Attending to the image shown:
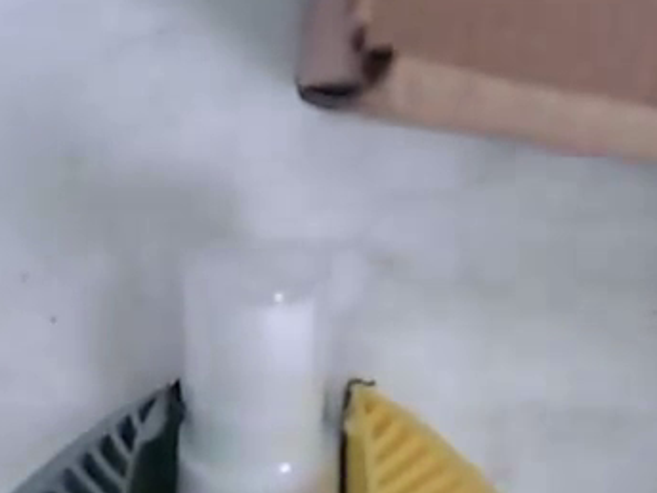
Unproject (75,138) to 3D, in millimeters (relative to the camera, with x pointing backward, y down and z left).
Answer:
(-132, -17, 39)

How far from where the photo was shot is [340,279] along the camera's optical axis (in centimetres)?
13.7

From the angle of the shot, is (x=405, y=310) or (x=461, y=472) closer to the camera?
(x=461, y=472)

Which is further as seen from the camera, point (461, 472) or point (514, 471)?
point (514, 471)

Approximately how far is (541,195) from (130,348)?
6.9 centimetres

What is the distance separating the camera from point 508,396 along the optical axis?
5.59 inches

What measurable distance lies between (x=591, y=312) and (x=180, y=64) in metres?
0.076

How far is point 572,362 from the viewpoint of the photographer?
142mm

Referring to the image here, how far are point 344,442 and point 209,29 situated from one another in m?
0.065

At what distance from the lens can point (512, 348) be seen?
5.55 inches

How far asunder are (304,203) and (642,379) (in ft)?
0.203

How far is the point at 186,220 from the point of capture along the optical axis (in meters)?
0.135

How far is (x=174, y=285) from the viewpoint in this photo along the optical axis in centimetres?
13.6

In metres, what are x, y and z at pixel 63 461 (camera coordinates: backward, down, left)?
(-0.107, 0.027, 0.034)

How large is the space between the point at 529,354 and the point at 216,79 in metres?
0.066

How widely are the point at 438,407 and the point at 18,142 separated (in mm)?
79

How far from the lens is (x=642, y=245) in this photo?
0.460 feet

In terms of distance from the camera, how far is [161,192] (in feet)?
0.440

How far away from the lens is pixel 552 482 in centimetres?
14.5

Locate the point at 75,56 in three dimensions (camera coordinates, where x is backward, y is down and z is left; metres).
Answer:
(-0.131, -0.029, 0.039)
